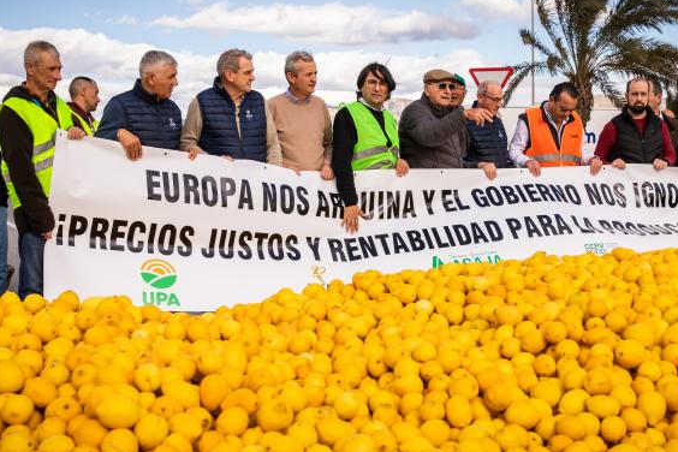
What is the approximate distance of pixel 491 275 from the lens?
12.7 feet

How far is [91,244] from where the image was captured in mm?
5029

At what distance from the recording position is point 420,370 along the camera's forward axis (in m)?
2.80

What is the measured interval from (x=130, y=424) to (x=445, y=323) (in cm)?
160

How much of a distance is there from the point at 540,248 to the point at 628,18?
53.8 ft

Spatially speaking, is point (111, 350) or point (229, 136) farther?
point (229, 136)

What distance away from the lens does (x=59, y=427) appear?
2339 millimetres

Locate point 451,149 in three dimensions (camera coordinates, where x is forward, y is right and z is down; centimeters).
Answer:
(621, 102, -69)

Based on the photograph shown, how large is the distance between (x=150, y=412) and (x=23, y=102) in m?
3.33

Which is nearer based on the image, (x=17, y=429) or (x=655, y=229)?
(x=17, y=429)

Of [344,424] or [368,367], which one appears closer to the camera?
[344,424]

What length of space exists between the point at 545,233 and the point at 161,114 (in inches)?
133

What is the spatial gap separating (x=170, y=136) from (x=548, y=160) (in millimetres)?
3663

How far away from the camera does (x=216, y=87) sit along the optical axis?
5.59 metres

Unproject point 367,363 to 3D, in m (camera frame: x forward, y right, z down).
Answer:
(2.93, 0.12, 0.59)

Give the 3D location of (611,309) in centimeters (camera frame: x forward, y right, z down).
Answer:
(314, 127, 39)

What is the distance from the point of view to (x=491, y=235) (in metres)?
6.02

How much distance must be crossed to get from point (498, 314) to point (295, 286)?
97.7 inches

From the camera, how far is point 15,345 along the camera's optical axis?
292cm

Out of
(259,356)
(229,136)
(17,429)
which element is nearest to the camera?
(17,429)

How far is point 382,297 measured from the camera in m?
3.85

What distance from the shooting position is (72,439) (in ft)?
7.51

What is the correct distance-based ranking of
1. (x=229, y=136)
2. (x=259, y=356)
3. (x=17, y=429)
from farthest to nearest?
(x=229, y=136) > (x=259, y=356) > (x=17, y=429)
